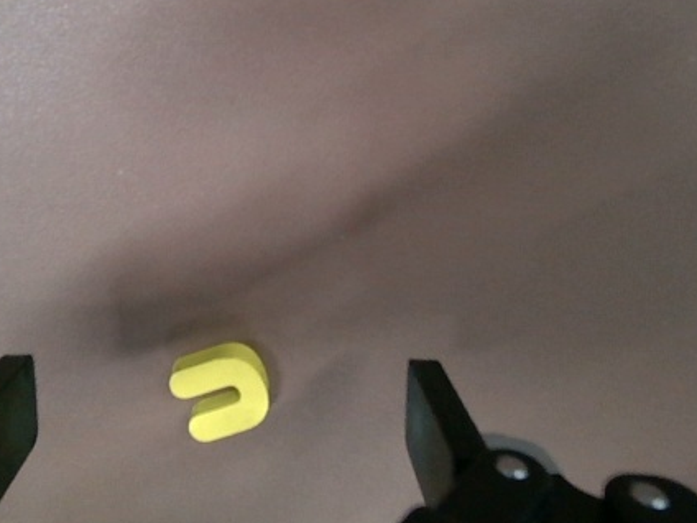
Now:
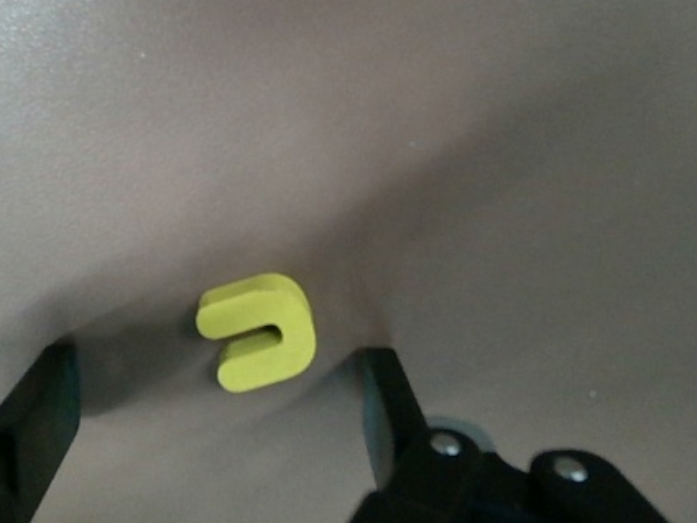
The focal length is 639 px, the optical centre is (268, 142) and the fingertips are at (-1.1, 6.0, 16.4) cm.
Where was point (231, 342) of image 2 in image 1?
[199, 400]
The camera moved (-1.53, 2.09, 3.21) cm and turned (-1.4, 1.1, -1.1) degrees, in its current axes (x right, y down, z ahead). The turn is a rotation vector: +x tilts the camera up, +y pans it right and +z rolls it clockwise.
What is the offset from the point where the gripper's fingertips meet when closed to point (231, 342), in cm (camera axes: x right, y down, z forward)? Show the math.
In image 1: (199, 400)
Lens distortion: small
Corrected for the turn = (199, 400) rotated by (1.4, -1.1, 1.1) degrees = (183, 381)
Parallax in x = 183 - 231 = -48 px
Pixels from centre = 183 - 268 = -85 px
Depth = (focal length * move right - pixels from centre * move ahead) / parallax = (639 * (-1.53) - (-85) * 3.21) / (-48) = (-977.67 - (-272.85)) / (-48) = -704.82 / (-48) = 14.7 cm
Right of the camera = (x - centre x) * depth / focal length = (231 - 268) * 14.7 / 639 = -0.9 cm
Down from the camera = (y - centre y) * depth / focal length = (342 - 142) * 14.7 / 639 = 4.6 cm
From the fingertips = (right, down, depth) - fingertips = (-0.9, 4.6, 14.7) - (-1.1, 6.0, 16.4) = (0.2, -1.4, -1.7) cm
Between the fingers? maybe
